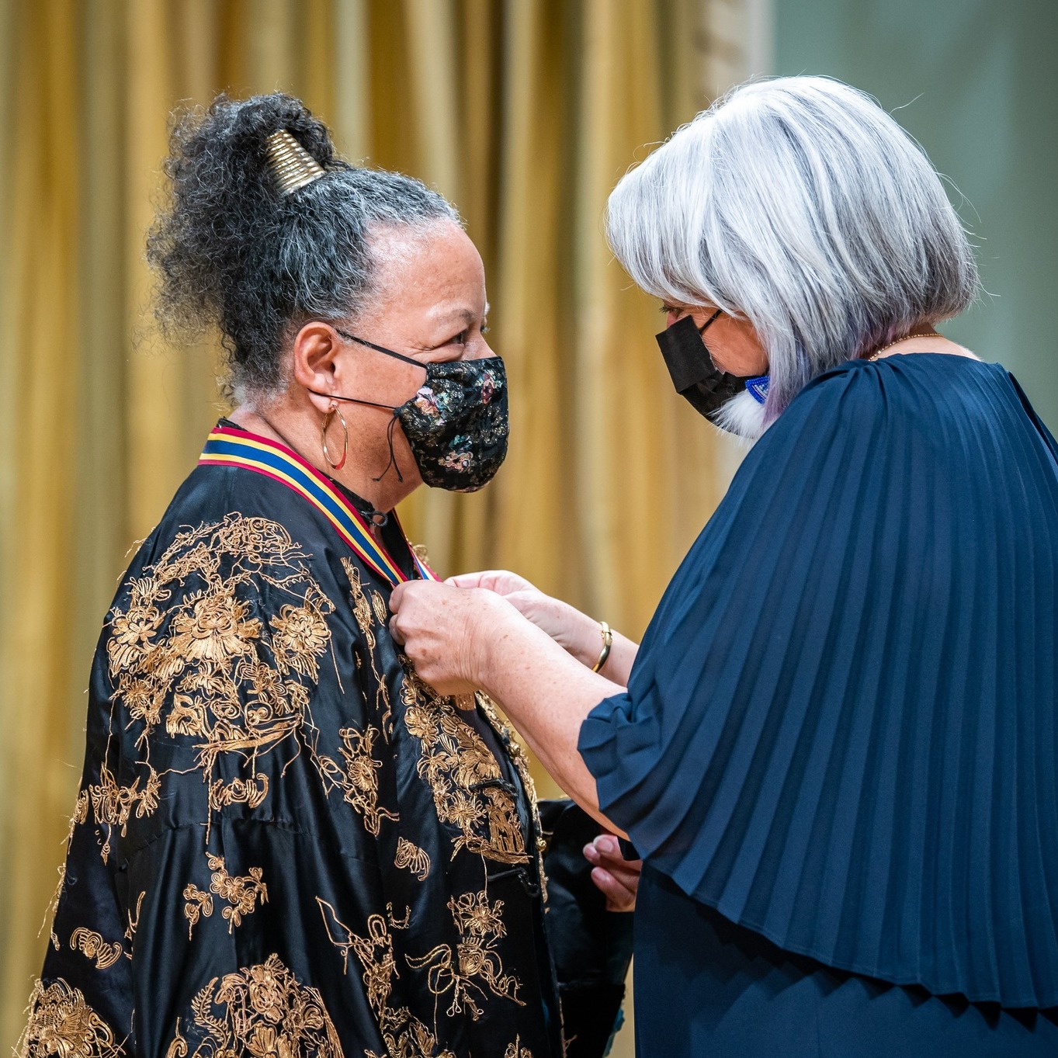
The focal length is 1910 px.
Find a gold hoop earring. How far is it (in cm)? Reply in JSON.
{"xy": [344, 437], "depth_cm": 141.4}
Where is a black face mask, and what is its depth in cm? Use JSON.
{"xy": [449, 420], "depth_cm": 141.6}
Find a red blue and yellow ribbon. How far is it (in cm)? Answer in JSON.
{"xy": [309, 490], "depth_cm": 137.8}
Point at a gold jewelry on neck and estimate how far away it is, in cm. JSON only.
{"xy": [900, 341], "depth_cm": 124.9}
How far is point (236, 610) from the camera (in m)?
1.292
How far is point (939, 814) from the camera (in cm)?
116.2
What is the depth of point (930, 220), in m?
1.234
